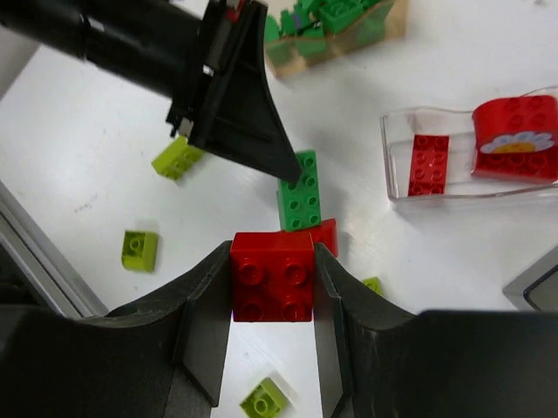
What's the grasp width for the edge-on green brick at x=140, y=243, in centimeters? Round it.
4

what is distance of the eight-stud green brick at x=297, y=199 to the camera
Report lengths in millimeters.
272

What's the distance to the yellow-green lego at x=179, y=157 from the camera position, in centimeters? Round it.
39

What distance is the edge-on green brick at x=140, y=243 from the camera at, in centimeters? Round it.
39

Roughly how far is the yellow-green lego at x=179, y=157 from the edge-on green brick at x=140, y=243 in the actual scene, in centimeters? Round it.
11

